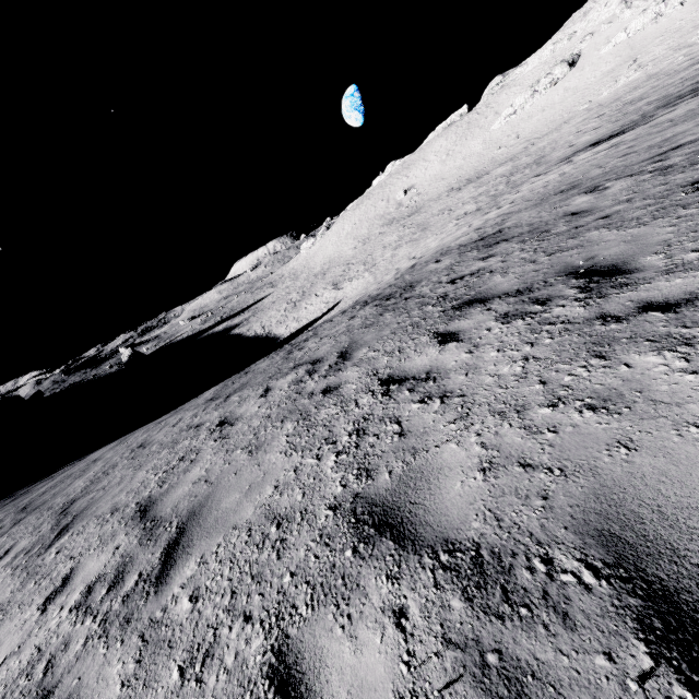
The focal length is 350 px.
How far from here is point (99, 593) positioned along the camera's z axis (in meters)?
3.67

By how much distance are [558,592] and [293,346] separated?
39.2 feet

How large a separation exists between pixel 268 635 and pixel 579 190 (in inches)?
461

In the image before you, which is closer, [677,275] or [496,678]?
[496,678]

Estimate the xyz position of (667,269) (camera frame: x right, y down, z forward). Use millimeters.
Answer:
(3275, -826, 3596)

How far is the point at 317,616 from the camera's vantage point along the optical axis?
2184 mm

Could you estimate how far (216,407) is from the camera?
8.70m

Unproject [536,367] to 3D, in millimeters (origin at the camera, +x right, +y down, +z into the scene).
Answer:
(1754, 169, 3273)

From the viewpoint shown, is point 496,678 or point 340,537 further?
point 340,537

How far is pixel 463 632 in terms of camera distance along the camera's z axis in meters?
1.71

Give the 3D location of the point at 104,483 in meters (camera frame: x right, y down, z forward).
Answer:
(-5.41, 2.95, 7.71)

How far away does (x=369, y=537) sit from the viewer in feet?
8.24

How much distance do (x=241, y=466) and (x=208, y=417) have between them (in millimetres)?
4063

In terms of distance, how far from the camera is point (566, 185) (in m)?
11.7

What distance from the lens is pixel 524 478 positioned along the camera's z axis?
2.29m

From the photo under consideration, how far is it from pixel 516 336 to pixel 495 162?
181 feet

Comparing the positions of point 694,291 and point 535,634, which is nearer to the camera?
point 535,634

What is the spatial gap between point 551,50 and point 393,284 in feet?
246

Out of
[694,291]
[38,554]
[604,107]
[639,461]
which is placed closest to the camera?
[639,461]

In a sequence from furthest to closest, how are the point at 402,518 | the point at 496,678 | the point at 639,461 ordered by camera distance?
the point at 402,518, the point at 639,461, the point at 496,678

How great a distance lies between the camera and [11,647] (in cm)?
365

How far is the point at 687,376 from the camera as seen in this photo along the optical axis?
2.35 meters

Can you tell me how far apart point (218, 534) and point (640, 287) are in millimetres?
4940
